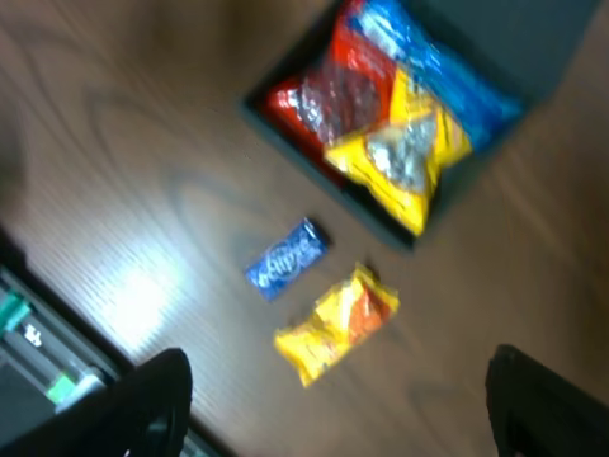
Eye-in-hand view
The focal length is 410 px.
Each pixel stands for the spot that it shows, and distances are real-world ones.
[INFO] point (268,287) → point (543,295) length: 29.2 cm.
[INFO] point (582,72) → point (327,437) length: 47.7 cm.
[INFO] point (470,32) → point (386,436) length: 39.7 cm.
